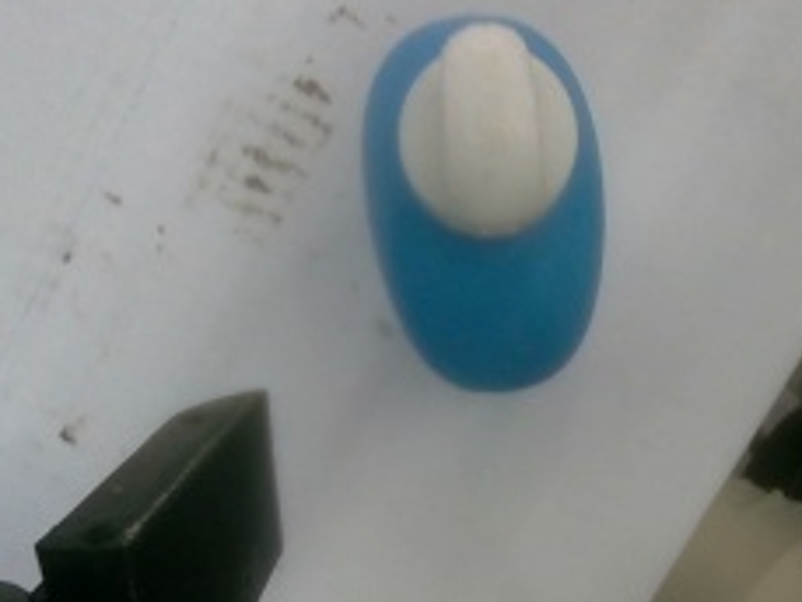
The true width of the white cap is 0.032m.
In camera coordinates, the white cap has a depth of 0.129m.
